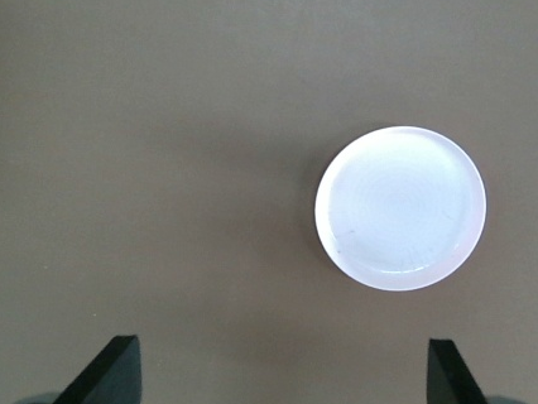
| fingertip distance (the plate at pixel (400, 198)) | 0.39 m |
